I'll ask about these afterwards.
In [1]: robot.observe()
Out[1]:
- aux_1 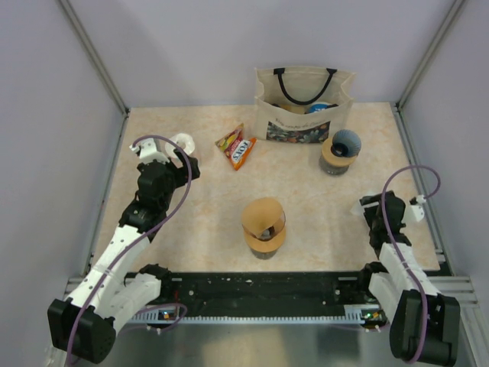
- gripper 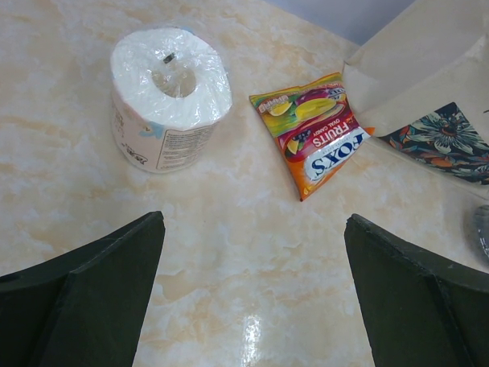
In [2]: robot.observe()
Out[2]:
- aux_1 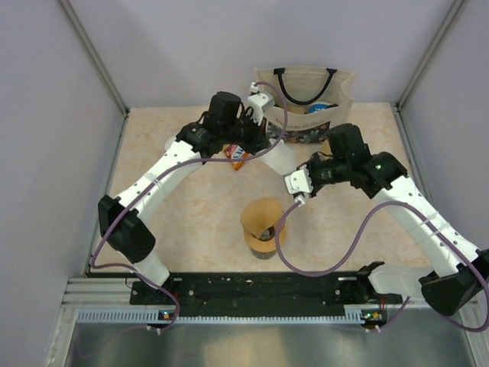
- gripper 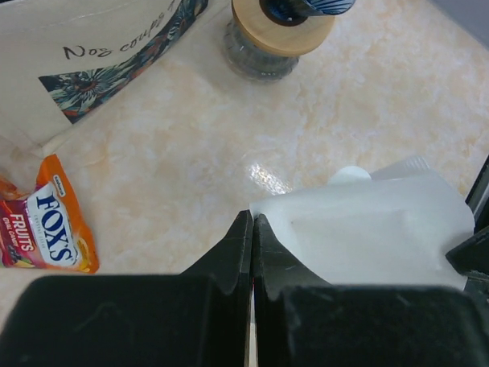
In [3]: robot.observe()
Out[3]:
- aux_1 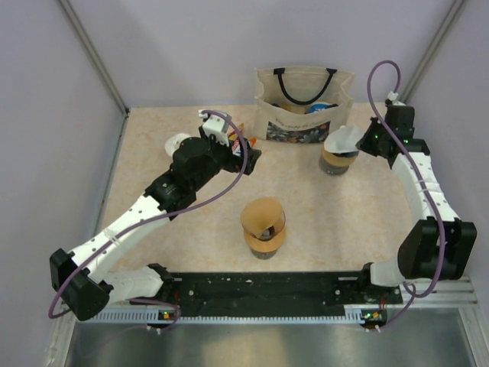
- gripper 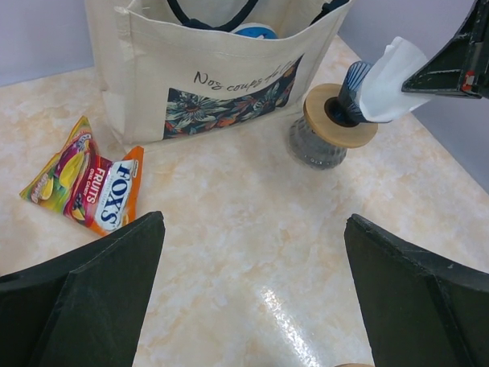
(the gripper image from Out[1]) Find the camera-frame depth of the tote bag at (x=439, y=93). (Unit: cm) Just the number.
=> 36.3
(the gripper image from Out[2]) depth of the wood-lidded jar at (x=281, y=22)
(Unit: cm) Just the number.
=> 34.2
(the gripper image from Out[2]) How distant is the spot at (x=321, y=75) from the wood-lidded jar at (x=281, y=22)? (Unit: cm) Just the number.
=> 14.3
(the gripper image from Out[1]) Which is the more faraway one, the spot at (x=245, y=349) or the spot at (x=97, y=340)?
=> spot at (x=245, y=349)
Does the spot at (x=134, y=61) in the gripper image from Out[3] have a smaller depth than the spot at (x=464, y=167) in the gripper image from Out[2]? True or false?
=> True
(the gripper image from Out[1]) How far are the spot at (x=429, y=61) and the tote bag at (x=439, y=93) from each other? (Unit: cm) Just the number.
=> 4.0
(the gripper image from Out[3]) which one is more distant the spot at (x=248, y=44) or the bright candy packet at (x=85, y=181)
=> bright candy packet at (x=85, y=181)
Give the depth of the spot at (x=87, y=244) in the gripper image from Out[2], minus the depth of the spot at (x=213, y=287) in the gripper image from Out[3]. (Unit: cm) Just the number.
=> -6.9
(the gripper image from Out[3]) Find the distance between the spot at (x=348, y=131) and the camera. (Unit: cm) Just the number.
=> 46.3
